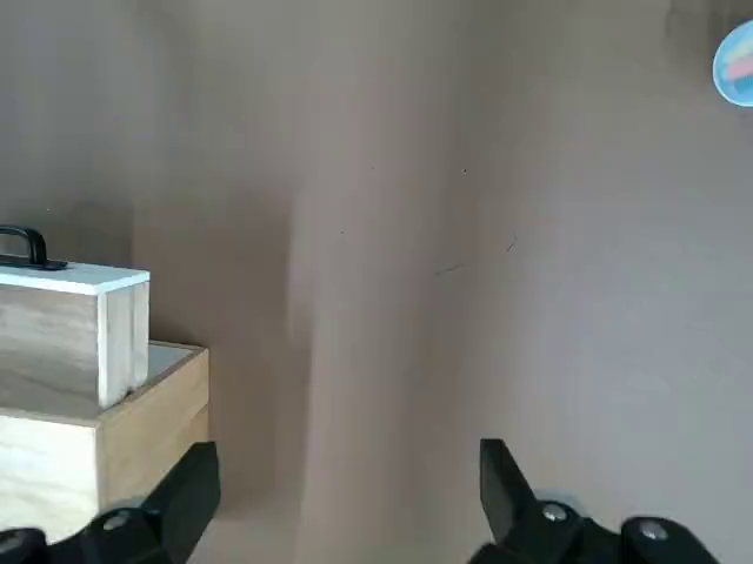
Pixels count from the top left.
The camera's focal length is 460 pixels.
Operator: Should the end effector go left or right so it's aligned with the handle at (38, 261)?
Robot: left
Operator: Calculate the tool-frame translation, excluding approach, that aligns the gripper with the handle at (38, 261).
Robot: 0.304 metres left; 0.045 metres up
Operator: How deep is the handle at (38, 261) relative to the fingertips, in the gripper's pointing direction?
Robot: 0.264 metres
